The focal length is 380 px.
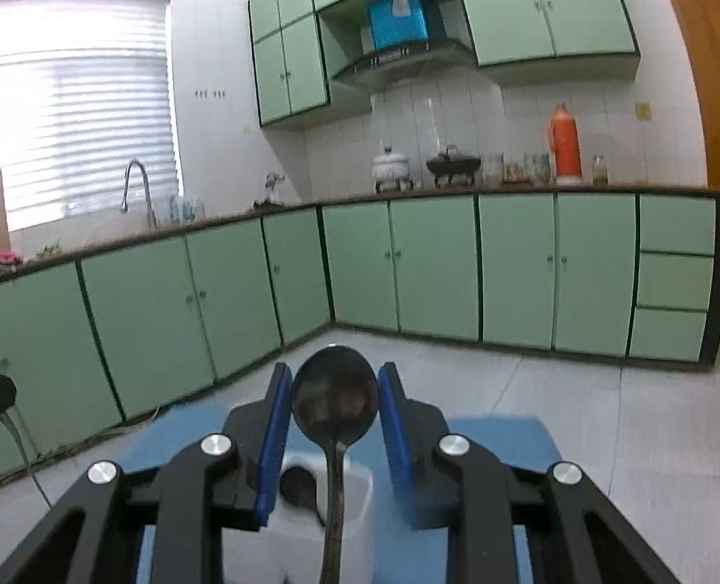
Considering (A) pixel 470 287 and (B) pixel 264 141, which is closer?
(A) pixel 470 287

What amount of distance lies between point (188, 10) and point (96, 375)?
7.448 ft

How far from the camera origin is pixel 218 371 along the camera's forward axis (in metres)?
1.67

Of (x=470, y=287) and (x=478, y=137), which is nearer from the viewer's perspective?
(x=470, y=287)

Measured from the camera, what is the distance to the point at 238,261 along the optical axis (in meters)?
1.74

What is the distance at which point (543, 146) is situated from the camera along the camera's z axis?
5.892 ft

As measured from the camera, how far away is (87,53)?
4.446 ft

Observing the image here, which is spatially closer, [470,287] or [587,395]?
[587,395]

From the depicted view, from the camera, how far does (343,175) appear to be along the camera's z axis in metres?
2.63

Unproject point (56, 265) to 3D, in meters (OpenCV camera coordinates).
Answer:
(-1.105, -0.089, 1.059)

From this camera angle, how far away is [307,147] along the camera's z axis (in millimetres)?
2754

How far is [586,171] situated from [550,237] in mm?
450

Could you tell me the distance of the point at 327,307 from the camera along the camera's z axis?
2.30m

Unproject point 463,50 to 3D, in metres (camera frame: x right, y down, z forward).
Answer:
(0.534, -1.196, 1.564)

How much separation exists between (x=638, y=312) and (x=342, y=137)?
217.3cm

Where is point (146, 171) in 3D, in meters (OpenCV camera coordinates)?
(-1.183, -0.670, 1.802)

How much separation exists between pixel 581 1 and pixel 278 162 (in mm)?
2190

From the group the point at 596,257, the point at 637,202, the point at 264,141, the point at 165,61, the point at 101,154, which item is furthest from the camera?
the point at 264,141

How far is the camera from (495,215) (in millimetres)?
1572

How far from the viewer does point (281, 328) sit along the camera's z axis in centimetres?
200.0

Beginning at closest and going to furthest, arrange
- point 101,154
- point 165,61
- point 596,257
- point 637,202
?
point 637,202 → point 596,257 → point 101,154 → point 165,61

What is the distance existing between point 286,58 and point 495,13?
1.37 metres

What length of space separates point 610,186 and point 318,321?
1.72 m
